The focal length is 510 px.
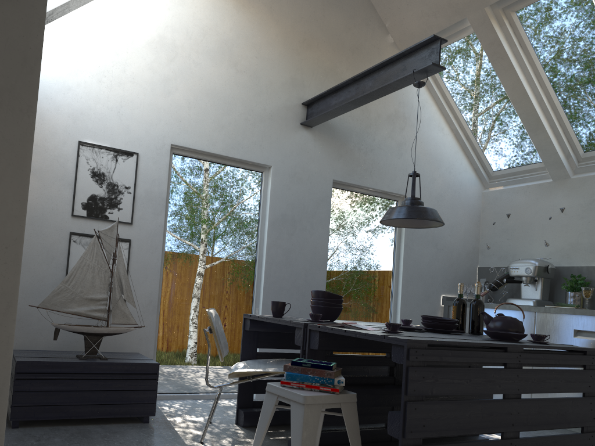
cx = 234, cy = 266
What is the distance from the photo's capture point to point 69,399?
323cm

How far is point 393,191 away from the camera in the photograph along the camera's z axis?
5329mm

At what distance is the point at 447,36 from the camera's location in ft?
16.5

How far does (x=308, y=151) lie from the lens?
4.85 m

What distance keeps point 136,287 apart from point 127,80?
1.66 metres

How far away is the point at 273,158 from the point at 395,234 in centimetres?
168

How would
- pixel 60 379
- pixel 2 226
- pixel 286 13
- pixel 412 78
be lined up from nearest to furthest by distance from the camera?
pixel 2 226
pixel 60 379
pixel 412 78
pixel 286 13

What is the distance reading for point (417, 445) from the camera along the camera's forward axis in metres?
2.28

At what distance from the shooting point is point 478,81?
5.22 m

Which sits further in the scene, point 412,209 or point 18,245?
point 412,209

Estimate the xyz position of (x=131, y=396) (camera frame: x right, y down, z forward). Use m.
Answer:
(-0.70, 0.87, 3.41)

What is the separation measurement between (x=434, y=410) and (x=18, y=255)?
193 cm

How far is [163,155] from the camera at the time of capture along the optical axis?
4199mm

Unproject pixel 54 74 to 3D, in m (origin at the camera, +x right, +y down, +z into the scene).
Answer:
(-1.34, -1.44, 3.82)

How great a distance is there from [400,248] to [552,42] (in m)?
2.28

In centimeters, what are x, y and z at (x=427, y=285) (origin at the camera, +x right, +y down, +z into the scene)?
(209, 21, 553)

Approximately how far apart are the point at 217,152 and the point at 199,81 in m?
0.61

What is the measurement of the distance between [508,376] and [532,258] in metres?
3.34

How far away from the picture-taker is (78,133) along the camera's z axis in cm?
389

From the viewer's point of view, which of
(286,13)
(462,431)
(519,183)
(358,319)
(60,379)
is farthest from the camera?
(519,183)

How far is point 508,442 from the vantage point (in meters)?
2.55

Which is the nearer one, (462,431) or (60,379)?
(462,431)

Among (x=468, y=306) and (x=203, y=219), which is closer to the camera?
(x=203, y=219)
